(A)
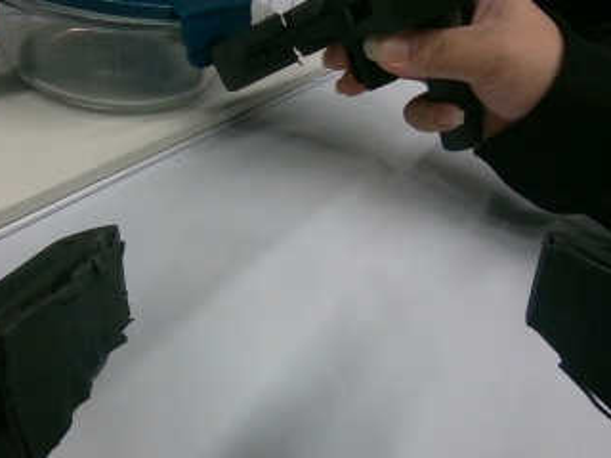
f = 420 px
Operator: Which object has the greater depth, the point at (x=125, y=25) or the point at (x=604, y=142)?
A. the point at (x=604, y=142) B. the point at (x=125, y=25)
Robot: A
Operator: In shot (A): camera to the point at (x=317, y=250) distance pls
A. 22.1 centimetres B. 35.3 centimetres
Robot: A
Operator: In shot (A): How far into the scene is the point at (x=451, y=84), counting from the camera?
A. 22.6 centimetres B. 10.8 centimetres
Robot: A
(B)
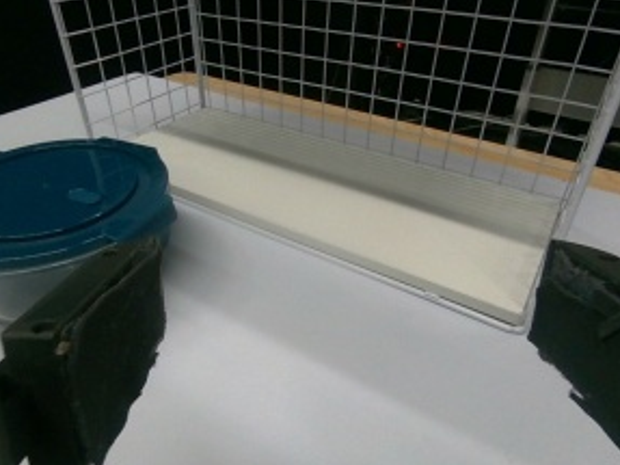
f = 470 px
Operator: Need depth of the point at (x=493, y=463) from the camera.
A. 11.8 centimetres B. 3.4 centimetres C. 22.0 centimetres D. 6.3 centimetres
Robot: C
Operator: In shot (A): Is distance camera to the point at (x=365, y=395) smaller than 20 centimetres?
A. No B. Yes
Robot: B
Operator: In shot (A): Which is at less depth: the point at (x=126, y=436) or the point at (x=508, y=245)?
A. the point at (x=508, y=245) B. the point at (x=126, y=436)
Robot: B
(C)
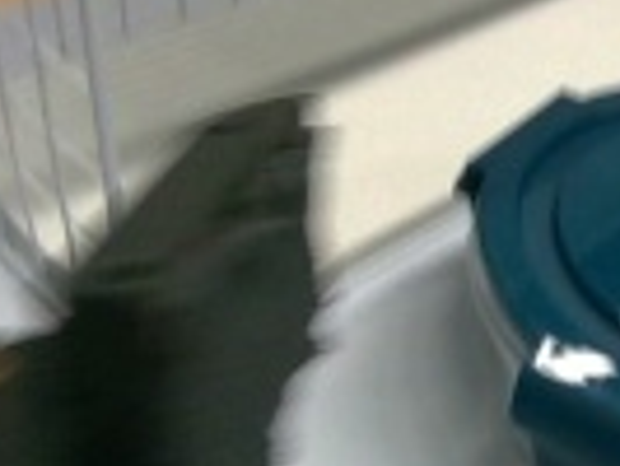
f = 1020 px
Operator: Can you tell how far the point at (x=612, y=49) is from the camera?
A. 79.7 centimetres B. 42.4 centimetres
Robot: B
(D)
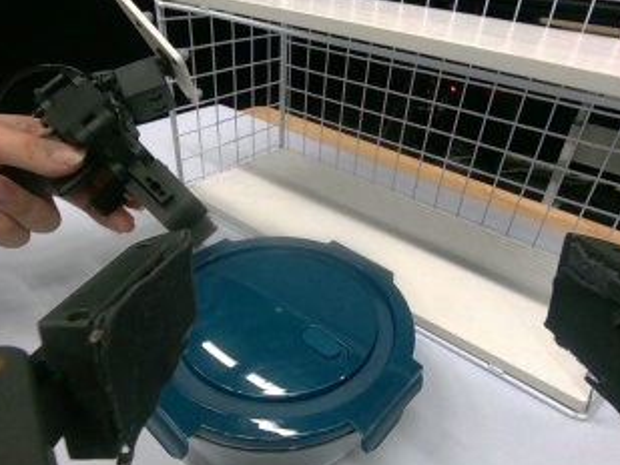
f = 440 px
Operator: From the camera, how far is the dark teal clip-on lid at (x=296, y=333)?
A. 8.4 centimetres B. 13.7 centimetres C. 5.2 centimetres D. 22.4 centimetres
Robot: D
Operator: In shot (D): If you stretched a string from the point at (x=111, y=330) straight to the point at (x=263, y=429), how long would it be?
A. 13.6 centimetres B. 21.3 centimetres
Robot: A
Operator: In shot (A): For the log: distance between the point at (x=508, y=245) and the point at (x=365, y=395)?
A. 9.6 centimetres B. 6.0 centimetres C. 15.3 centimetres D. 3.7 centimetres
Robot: C
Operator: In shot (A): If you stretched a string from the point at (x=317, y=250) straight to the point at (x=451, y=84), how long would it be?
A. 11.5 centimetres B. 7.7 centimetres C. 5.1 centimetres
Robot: A
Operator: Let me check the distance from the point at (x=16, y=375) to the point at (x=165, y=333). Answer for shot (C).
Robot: 0.9 centimetres.
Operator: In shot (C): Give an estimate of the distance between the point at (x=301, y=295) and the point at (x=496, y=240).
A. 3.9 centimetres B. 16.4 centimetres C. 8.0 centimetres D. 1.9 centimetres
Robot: B
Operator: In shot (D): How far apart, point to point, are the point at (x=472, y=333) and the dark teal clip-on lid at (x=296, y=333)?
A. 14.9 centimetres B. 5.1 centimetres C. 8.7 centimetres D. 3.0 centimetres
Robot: A
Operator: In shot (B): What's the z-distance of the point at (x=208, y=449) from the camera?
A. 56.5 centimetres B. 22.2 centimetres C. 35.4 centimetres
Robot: B
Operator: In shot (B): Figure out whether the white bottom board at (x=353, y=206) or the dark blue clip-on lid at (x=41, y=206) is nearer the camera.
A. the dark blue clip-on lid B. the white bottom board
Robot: A
